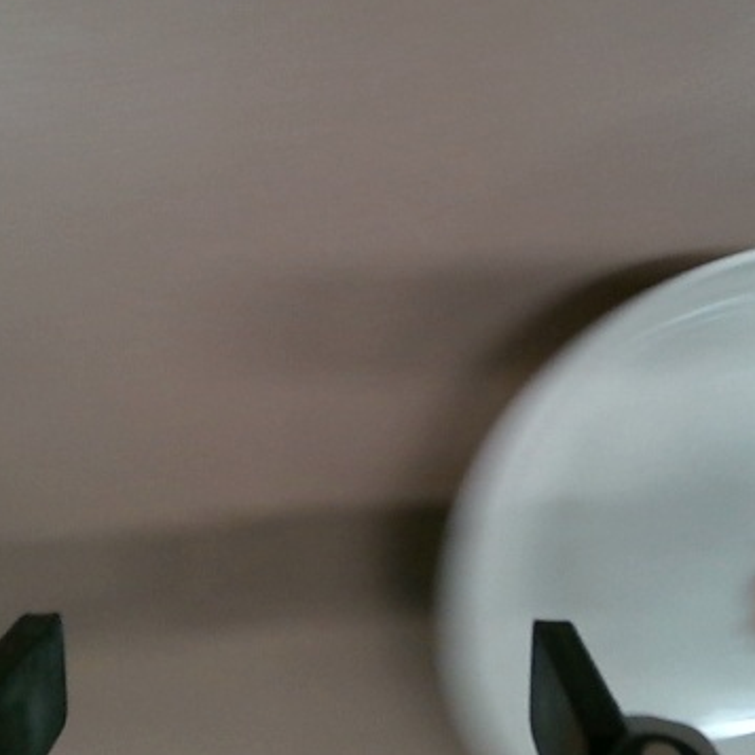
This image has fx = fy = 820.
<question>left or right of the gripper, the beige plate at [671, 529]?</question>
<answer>right</answer>
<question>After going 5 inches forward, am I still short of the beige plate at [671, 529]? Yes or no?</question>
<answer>no</answer>
